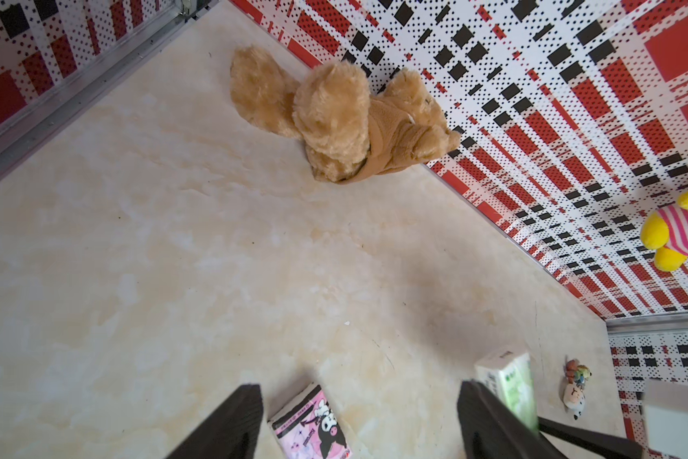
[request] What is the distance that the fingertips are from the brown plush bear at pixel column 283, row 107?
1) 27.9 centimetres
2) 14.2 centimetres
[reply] 1)
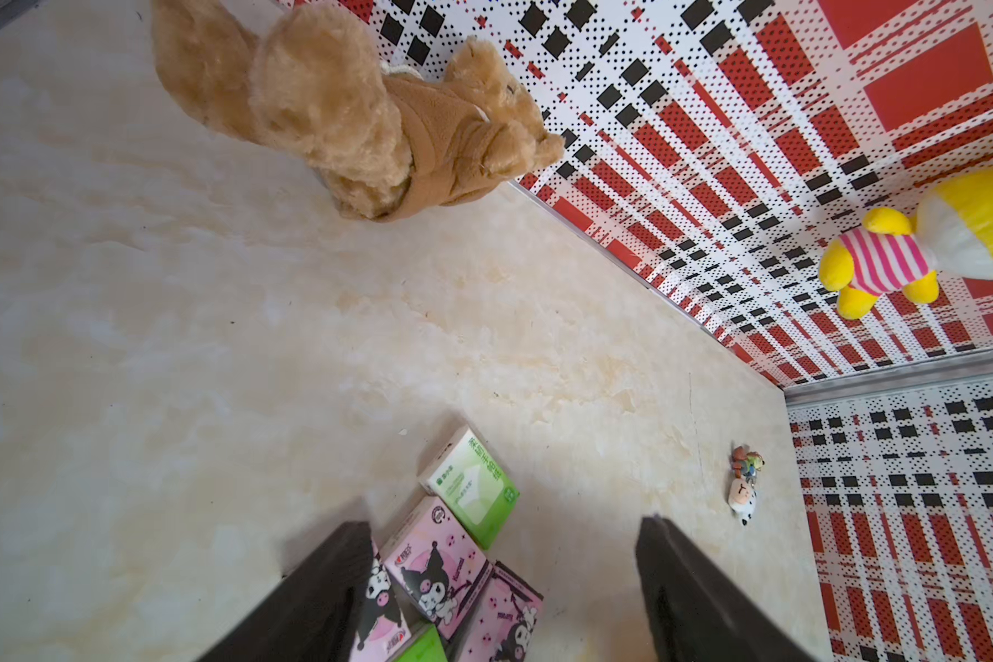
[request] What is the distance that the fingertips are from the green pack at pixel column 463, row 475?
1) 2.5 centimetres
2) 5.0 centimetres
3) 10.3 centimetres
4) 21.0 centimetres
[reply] 4)
